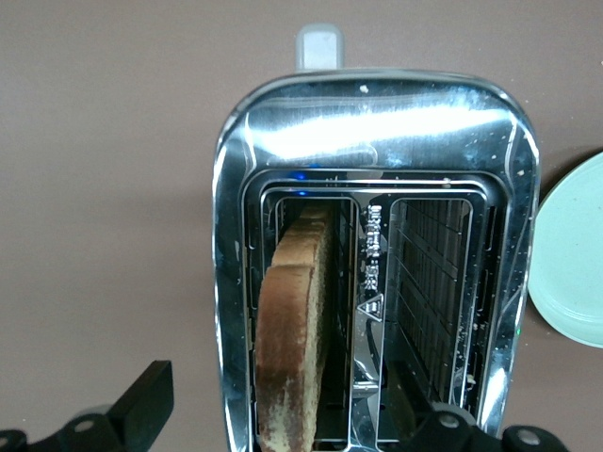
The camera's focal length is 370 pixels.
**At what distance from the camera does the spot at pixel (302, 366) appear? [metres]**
Depth: 0.133m.

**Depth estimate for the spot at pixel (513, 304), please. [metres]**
About 0.176m from the camera.

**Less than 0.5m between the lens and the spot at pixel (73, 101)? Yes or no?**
yes

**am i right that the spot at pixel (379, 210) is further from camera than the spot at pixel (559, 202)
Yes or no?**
no

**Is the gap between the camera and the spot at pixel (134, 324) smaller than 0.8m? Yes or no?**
yes

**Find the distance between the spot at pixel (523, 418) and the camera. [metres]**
It's roughly 0.399m from the lens.

